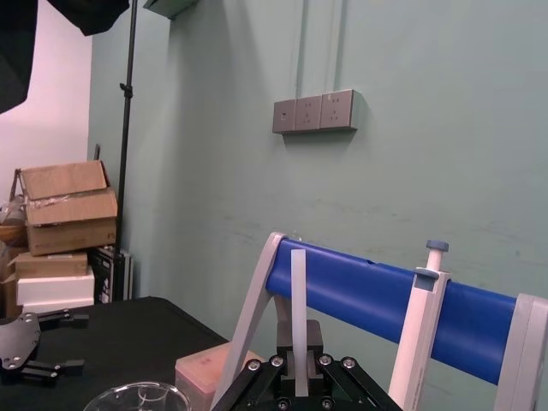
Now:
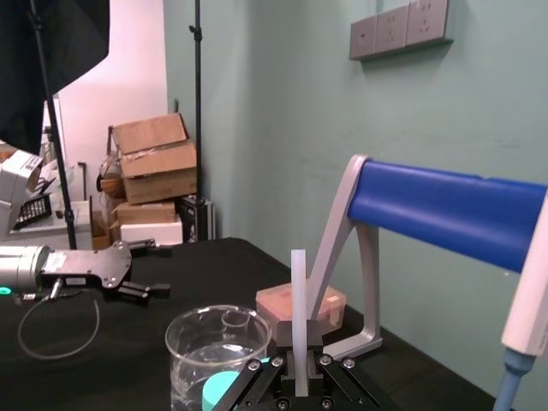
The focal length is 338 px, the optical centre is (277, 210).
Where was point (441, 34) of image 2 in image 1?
[347, 124]
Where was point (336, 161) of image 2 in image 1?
[258, 222]
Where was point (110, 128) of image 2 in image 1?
[18, 171]
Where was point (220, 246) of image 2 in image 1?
[138, 307]
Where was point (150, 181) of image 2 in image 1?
[60, 230]
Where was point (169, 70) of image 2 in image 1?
[93, 115]
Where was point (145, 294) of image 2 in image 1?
[53, 374]
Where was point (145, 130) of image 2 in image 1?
[59, 176]
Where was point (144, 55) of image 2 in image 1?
[65, 97]
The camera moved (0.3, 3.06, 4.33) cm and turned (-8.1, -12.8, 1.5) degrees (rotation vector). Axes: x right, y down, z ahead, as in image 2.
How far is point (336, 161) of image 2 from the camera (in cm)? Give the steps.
Match in image 1: (258, 222)
Lens distortion: small
With the camera's turn undone = (258, 222) rotated by (8.1, 12.8, -1.5) degrees = (334, 173)
Shift in y = 173 - 161 = 12 px
Pixels from centre = 173 - 210 = -37 px
Depth = (focal length * move down - pixels from centre * move ahead) / shift = (338 * 3.06 - (-37) * 4.33) / 12 = (1034.28 - (-160.21)) / 12 = 1194.49 / 12 = 99.5 cm
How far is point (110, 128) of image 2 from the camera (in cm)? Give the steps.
Match in image 1: (18, 171)
Lens distortion: small
With the camera's turn undone = (18, 171) rotated by (8.1, 12.8, -1.5) degrees = (116, 135)
Shift in y = 135 - 128 = 7 px, too small to triangulate
Depth by eye ~ 175.7 cm
